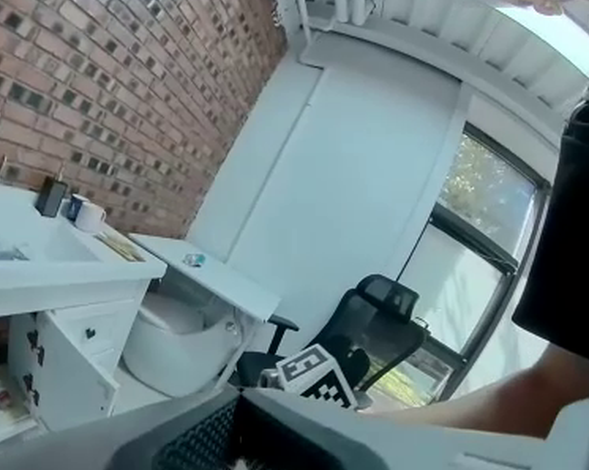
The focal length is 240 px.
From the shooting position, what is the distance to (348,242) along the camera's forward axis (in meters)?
1.536

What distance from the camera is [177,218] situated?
4.859 feet

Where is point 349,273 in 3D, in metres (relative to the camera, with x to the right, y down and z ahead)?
(0.353, 0.238, 1.512)

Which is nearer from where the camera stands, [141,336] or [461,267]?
[141,336]

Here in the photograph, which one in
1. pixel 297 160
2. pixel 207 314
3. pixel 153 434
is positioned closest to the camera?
pixel 153 434

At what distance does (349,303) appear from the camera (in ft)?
4.489

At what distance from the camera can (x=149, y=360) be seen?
3.133ft

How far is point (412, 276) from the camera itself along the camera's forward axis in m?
1.744

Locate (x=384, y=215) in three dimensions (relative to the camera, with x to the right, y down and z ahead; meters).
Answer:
(0.569, -0.131, 1.533)

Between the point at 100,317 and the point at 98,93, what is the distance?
813 millimetres

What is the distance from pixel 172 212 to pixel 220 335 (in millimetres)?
852

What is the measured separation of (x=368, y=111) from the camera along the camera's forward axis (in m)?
1.623

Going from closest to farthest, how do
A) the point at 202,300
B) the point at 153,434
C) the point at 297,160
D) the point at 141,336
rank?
1. the point at 153,434
2. the point at 141,336
3. the point at 202,300
4. the point at 297,160

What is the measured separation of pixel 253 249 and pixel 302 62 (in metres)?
1.493

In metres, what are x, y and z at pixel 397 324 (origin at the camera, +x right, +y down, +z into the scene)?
(0.547, 0.442, 1.175)

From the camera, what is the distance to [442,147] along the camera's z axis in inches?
60.74

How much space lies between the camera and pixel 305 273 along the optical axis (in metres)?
1.537

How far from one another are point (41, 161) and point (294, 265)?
140.7 centimetres

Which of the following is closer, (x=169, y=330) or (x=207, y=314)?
(x=169, y=330)

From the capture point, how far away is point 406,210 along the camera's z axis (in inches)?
59.97

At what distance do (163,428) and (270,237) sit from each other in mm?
1544

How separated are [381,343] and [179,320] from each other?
42.51 inches

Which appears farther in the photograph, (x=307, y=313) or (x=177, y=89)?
(x=307, y=313)
